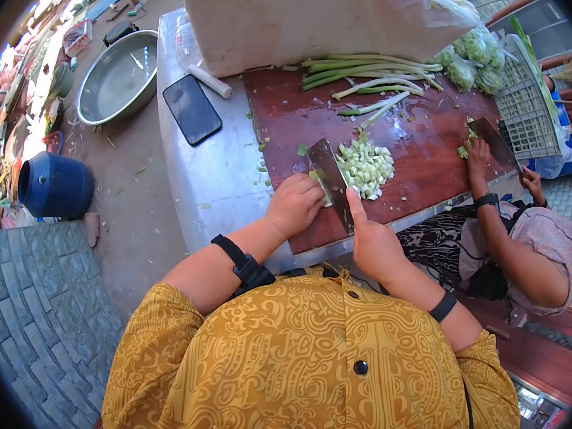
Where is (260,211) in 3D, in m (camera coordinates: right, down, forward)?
(-0.048, -0.006, 0.406)

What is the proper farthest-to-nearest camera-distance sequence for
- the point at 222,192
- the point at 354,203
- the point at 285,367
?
1. the point at 222,192
2. the point at 354,203
3. the point at 285,367

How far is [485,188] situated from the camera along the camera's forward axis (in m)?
0.399

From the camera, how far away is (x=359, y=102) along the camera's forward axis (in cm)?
42.1

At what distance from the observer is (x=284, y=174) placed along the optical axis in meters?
0.408

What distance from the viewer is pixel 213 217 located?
1.295ft

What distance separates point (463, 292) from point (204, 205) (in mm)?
768

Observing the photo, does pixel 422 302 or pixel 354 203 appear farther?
pixel 354 203

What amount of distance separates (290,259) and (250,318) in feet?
0.841

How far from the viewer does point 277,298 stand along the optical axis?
0.184 metres

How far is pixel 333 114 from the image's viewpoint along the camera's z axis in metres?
0.416

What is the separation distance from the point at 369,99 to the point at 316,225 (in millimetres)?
314

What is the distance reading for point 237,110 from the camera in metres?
0.403

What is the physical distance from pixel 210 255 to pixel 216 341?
14.4 cm

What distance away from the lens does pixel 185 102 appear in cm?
37.1

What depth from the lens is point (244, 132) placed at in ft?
1.321

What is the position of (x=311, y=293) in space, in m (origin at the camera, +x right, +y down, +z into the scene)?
(0.024, 0.075, 0.199)

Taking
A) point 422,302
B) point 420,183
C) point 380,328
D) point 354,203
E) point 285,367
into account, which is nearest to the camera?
point 285,367

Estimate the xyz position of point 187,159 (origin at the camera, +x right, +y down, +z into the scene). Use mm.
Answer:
(-193, -106, 387)

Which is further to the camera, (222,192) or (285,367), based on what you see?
(222,192)

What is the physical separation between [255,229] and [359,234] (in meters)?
0.158

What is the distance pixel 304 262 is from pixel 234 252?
0.168 metres

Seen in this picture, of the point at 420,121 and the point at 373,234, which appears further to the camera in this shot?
the point at 420,121
